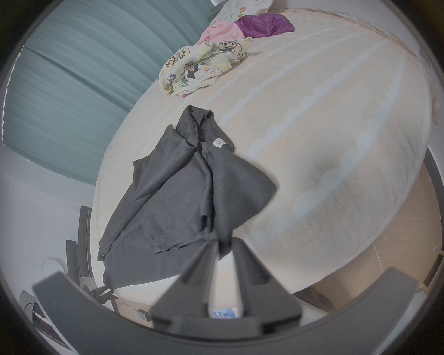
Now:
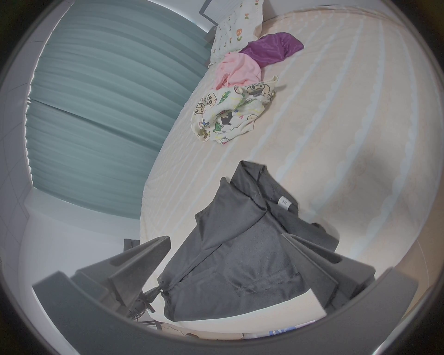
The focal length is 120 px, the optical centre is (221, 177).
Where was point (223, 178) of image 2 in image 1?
[169, 125]
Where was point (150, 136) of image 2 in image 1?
[123, 96]
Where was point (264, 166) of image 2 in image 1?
[211, 112]
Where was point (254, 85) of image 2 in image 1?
[226, 42]
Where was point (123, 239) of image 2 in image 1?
[80, 206]
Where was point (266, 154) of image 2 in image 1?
[217, 102]
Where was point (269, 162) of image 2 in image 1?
[217, 109]
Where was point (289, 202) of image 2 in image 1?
[223, 142]
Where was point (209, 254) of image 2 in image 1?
[139, 205]
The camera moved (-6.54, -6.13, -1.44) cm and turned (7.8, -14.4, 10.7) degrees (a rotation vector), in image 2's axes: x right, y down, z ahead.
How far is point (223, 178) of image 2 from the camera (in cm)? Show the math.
Match in image 1: (169, 125)
Lens distortion: too large to triangulate
Depth by eye ≈ 27.8 cm
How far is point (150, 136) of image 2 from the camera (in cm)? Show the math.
Match in image 1: (123, 96)
Lens distortion: too large to triangulate
Depth by eye ≈ 139.1 cm
